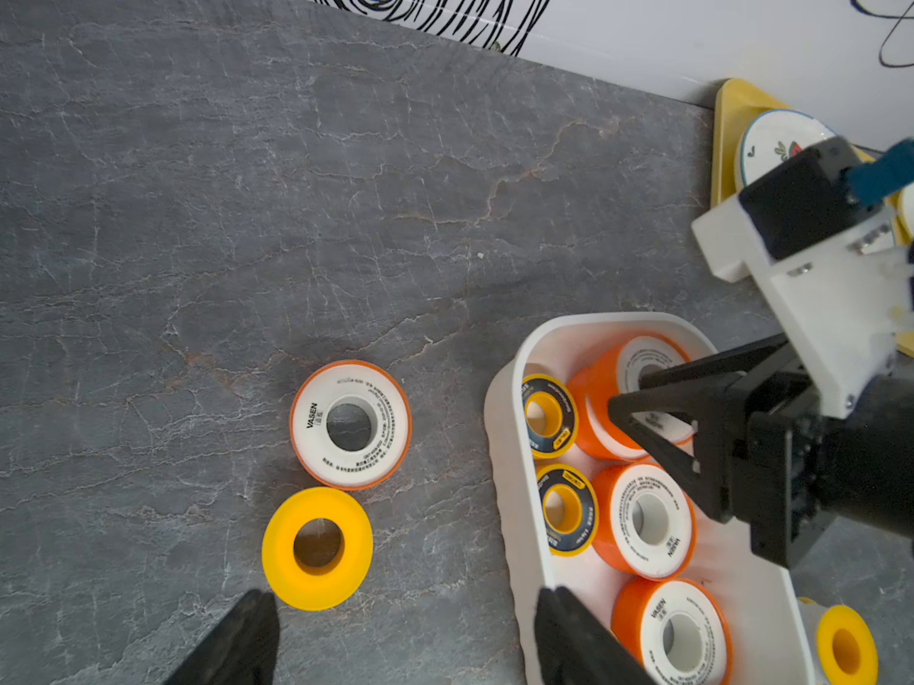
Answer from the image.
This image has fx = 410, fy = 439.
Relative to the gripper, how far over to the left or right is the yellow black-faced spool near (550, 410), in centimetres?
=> right 10.2
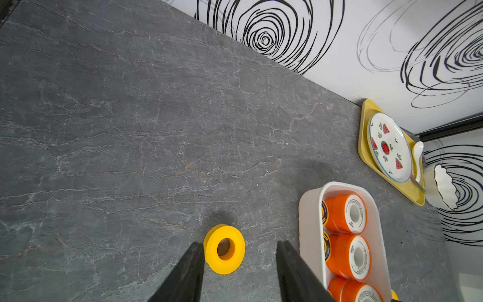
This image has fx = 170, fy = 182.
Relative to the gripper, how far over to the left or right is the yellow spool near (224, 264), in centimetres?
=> left 2.2
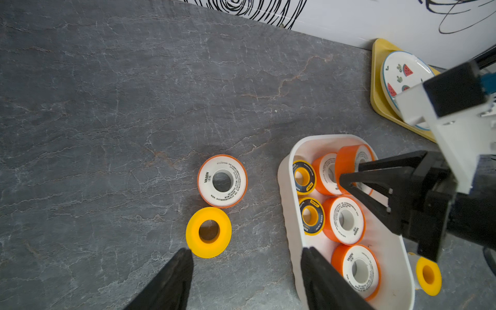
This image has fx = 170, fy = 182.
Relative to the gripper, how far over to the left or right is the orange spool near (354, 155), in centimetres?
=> right 15.2
